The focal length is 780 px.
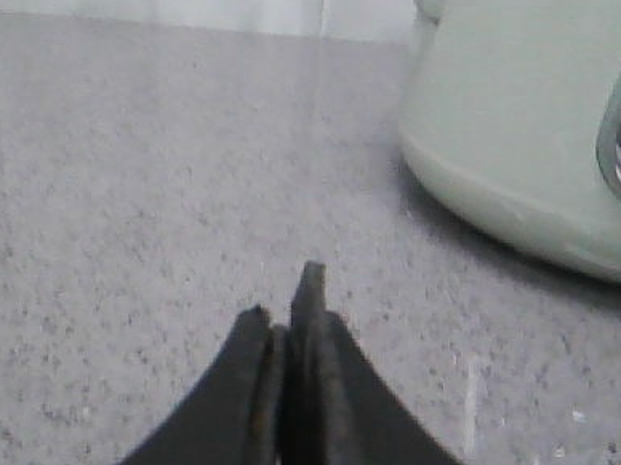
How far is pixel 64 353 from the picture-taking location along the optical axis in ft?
0.877

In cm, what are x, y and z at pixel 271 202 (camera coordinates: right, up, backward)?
(-2.0, 1.5, -39.6)

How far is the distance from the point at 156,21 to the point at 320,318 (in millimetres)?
684

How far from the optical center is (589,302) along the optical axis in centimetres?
33.2

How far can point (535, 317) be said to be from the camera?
0.317 m

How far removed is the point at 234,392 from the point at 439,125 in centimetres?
27.9

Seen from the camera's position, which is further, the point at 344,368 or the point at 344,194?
the point at 344,194

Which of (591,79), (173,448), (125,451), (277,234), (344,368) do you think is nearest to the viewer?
(173,448)

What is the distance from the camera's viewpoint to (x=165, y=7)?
2.438 feet

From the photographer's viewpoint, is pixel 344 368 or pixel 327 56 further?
pixel 327 56

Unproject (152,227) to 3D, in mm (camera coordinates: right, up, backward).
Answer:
(-72, 2, -358)

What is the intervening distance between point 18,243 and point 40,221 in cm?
2.3

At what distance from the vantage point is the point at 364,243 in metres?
0.362

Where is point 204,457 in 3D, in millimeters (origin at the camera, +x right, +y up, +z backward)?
(-10, -22, -77)

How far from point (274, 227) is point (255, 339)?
0.844 feet

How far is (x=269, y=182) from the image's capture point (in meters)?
0.420

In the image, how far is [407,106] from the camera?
39.2 centimetres

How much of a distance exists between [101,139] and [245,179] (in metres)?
0.098

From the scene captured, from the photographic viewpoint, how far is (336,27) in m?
0.758

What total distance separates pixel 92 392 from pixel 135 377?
14mm

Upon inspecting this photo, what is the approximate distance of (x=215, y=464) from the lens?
0.249 feet

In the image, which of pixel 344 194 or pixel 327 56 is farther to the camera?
pixel 327 56

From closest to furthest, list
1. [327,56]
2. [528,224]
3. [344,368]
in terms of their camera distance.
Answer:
[344,368] → [528,224] → [327,56]
